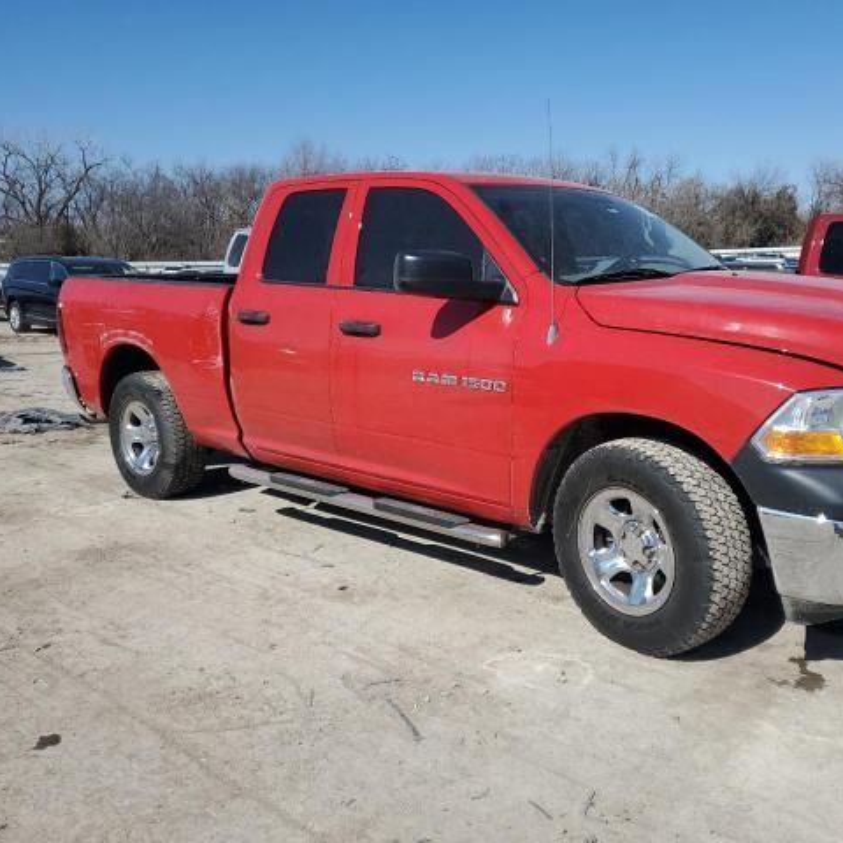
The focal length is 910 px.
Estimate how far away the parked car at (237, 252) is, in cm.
617.2
